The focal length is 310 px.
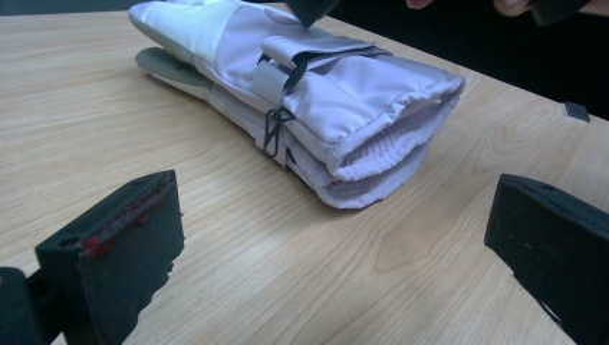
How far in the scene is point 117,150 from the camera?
19.5 cm

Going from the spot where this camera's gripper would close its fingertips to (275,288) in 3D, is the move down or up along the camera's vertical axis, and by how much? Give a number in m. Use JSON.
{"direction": "down", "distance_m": 0.044}

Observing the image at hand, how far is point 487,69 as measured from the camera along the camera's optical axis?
0.470 metres

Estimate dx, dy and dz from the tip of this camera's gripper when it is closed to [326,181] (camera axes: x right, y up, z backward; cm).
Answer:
(0.2, 0.3, -4.7)

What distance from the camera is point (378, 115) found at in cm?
14.6

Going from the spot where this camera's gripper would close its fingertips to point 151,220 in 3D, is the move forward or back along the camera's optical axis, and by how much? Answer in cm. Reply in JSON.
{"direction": "back", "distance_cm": 4.2}

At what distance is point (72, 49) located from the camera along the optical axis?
0.305m

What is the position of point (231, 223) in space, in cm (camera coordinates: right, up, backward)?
(-3.8, -2.6, -16.3)

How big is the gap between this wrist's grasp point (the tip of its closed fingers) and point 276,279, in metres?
0.055

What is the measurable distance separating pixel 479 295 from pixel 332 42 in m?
0.152

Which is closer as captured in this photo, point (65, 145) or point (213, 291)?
point (213, 291)

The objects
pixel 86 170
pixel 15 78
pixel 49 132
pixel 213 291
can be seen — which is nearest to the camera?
pixel 213 291

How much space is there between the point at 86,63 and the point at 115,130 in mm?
124

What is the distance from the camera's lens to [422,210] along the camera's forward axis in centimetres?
19.2

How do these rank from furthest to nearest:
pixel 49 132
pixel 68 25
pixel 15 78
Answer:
pixel 68 25 → pixel 15 78 → pixel 49 132

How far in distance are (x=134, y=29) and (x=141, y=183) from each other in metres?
0.387

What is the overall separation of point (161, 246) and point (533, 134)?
1.121ft

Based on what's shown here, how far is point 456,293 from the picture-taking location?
0.149 metres

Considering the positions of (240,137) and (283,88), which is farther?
(240,137)

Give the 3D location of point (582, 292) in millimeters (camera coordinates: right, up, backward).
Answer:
(58, -25, -64)

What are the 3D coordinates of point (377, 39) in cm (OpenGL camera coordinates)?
(11.2, 20.7, -48.2)

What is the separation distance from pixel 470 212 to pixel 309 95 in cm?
12.9

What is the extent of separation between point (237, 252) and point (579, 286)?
12.5 centimetres

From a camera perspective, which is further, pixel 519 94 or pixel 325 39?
pixel 519 94

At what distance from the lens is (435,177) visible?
22.1 centimetres

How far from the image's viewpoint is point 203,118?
0.238 m

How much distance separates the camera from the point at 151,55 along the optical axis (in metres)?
0.262
